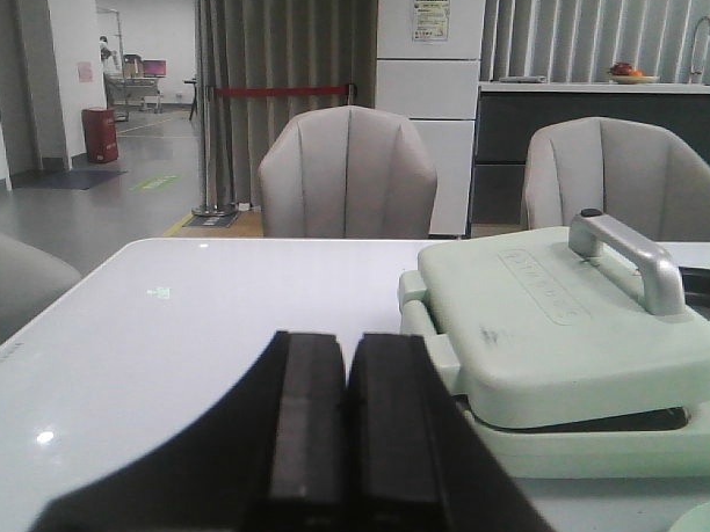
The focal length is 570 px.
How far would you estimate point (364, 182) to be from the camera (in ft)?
5.328

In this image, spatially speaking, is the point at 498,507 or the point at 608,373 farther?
the point at 608,373

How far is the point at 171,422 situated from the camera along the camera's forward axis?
0.461 meters

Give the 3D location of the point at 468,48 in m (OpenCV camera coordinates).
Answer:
(0.629, -1.213, 3.141)

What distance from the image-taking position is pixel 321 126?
1613mm

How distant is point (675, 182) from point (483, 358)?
120.3 cm

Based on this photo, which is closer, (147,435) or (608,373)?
(608,373)

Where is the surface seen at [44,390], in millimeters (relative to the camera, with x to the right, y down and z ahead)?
(-271, 108, 503)

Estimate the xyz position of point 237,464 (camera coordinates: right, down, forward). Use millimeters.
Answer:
(-15, 25, 72)

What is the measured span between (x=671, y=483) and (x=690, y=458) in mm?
43

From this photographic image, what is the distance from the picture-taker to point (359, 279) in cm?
76.6

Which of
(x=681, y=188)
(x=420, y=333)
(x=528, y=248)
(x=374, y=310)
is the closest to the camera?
(x=420, y=333)

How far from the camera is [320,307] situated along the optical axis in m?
0.679

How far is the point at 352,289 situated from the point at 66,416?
0.365 metres

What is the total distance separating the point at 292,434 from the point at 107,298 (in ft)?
2.229

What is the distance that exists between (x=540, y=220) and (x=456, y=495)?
129.1cm

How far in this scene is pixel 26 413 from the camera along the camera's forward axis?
46.9 centimetres

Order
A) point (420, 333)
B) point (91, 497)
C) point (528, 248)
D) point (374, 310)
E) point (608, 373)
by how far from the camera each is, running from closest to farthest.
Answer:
point (91, 497), point (608, 373), point (420, 333), point (528, 248), point (374, 310)

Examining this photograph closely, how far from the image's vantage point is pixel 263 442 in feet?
0.256

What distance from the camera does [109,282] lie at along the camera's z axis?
0.746m

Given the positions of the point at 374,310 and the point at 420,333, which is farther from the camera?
the point at 374,310

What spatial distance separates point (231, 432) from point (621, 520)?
36.9 cm

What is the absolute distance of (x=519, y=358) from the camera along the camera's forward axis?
14.35 inches
